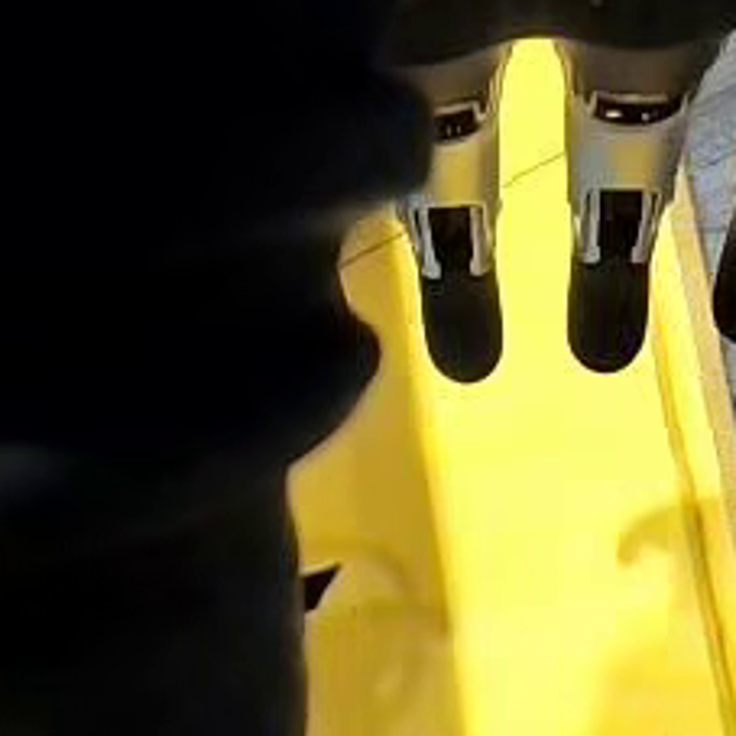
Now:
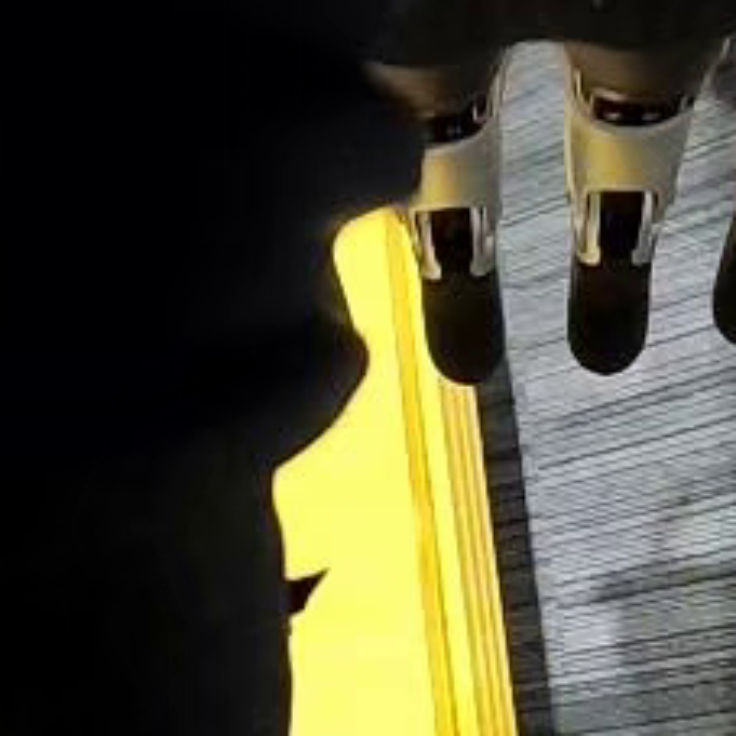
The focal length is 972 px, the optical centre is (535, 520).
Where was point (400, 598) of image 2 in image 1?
[666, 552]
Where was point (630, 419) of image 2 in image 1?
out of view
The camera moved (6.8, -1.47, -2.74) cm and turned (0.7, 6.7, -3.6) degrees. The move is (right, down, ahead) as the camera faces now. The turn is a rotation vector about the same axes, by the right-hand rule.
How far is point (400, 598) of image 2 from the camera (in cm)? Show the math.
Match in image 1: (666, 552)
Lens distortion: small
Without the rotation = (666, 552) rotated by (-0.7, -6.7, 3.6) degrees = (549, 568)
Disparity in x = 549 - 400 = 149 px
Pixels from centre = 549 - 535 = 14 px
Depth = (focal length · move right - pixels from centre · move ahead) / disparity = (972 · 6.8 - 14 · (-2.74)) / 149 = (6609.6 - (-38.36)) / 149 = 6647.96 / 149 = 44.6 cm
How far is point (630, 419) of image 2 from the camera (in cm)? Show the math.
Match in image 1: out of view, so can't triangulate
Depth ≈ 61.3 cm
